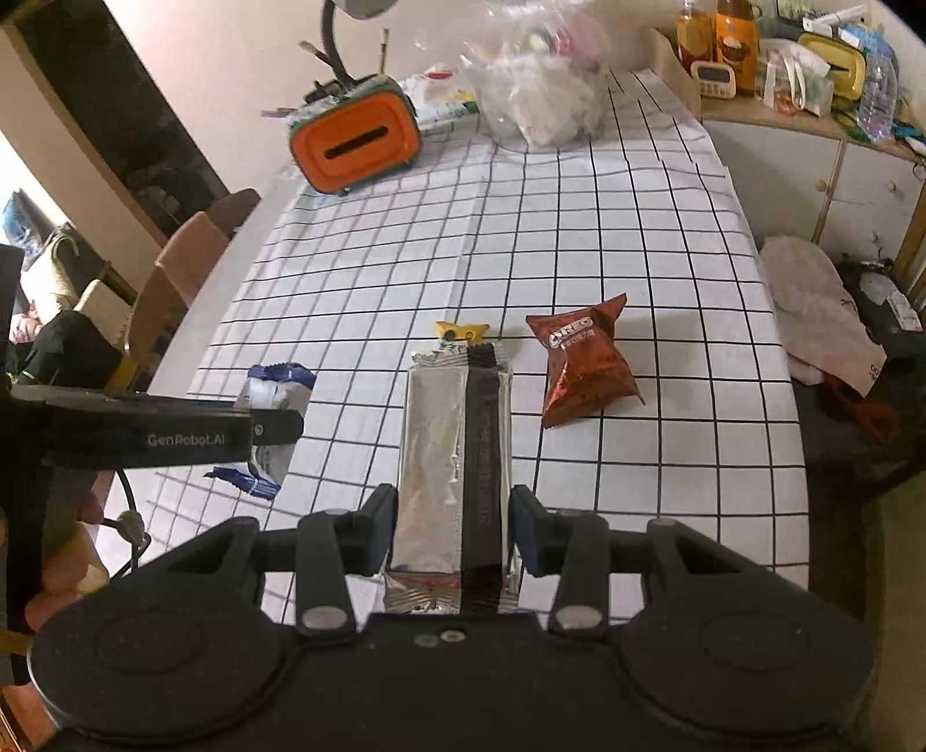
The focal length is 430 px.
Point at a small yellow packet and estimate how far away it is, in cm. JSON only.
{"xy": [455, 330], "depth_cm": 38.0}
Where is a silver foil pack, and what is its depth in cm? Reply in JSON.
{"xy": [451, 562], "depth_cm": 11.7}
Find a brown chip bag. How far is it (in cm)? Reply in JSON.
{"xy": [586, 372], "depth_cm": 30.6}
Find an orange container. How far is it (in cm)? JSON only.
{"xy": [364, 136], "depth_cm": 54.6}
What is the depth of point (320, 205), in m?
0.631
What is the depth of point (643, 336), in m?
0.352
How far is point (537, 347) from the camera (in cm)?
37.9
